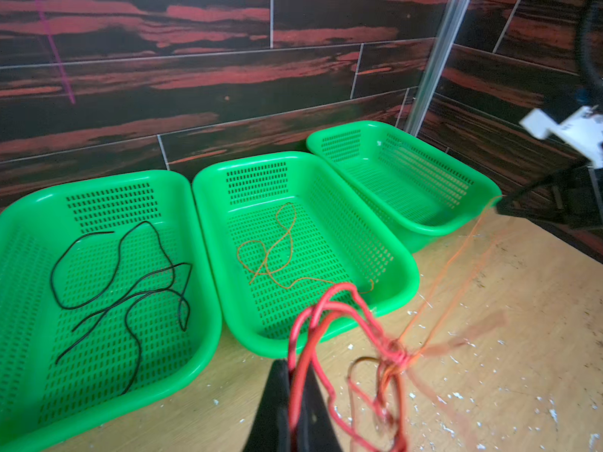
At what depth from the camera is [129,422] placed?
28.3cm

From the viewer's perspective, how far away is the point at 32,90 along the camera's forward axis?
0.33m

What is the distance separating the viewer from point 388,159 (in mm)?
707

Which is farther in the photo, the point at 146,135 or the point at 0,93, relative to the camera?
the point at 146,135

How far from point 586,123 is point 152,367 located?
57.2cm

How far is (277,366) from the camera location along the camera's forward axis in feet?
0.29

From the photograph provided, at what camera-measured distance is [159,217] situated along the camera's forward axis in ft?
1.60

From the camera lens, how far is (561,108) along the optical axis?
0.30 meters

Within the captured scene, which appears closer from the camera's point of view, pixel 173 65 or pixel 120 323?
pixel 120 323

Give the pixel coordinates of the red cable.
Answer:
[302,352]

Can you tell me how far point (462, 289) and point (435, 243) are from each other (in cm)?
10.3

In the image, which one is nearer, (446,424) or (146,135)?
(446,424)

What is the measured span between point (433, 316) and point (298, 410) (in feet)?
1.39

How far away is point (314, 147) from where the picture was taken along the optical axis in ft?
1.91

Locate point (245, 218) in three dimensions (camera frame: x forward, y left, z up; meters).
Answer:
(0.528, 0.118, 0.014)

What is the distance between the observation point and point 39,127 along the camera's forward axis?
1.173 ft

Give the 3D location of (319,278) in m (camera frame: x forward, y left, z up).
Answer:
(0.442, -0.031, -0.086)

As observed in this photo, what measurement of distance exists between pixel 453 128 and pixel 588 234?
37.9cm
